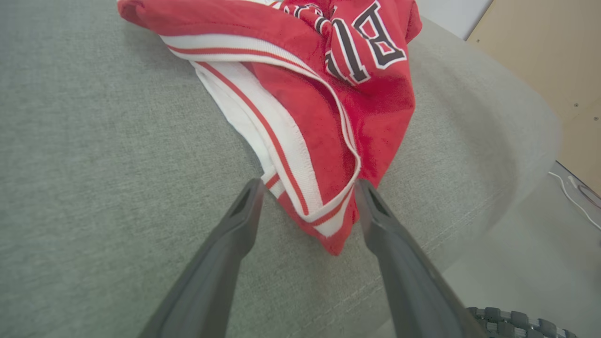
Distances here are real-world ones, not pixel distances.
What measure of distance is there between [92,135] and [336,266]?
14.5cm

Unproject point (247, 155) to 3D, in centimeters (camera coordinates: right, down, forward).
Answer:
(-3.2, -1.4, 13.8)

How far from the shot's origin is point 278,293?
0.345 ft

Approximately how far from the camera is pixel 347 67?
0.527 ft

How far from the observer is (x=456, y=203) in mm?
172

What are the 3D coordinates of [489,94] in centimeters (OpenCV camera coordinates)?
(26.9, -12.0, 31.3)

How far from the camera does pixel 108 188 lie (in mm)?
103

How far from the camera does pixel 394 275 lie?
0.069 metres

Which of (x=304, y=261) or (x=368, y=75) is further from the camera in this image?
(x=368, y=75)

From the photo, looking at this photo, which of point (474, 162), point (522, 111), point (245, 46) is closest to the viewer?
point (245, 46)

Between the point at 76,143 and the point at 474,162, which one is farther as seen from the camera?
the point at 474,162

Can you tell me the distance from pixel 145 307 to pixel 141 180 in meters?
0.058

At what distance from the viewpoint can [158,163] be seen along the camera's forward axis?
4.61 inches

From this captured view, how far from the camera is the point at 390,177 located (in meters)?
0.166

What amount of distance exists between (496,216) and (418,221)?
0.281ft

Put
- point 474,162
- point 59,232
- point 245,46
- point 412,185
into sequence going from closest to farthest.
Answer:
point 59,232 → point 245,46 → point 412,185 → point 474,162

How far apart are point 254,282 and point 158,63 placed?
0.158 metres

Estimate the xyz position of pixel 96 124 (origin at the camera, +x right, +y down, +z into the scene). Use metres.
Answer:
(-0.110, -0.029, 0.117)

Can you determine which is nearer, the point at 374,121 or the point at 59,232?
the point at 59,232

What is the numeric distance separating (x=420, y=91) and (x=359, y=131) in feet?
0.499

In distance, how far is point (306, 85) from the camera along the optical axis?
0.154 meters

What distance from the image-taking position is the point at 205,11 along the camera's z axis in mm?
136
